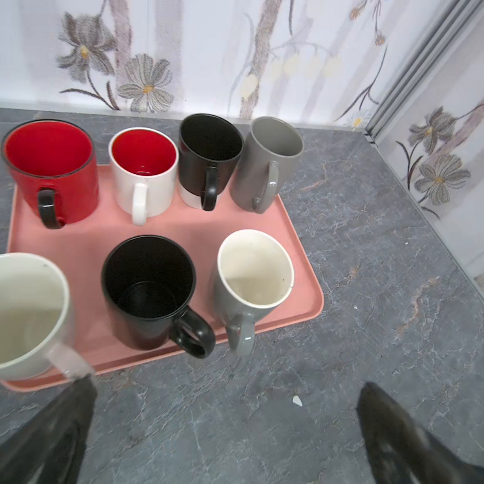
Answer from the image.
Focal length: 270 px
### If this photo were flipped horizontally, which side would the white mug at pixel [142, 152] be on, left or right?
Right

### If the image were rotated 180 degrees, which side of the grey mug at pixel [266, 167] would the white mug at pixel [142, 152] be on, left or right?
Right

